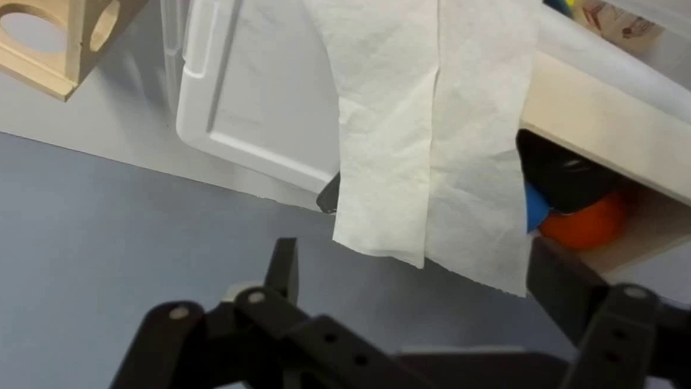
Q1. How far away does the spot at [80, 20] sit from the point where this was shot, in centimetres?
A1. 25.9

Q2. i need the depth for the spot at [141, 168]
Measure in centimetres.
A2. 59.9

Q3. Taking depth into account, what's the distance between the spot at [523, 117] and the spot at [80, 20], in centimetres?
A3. 25.9

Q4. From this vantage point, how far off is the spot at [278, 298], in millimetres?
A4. 113

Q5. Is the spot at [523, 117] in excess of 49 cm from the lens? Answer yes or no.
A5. no

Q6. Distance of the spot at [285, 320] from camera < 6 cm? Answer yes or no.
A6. no

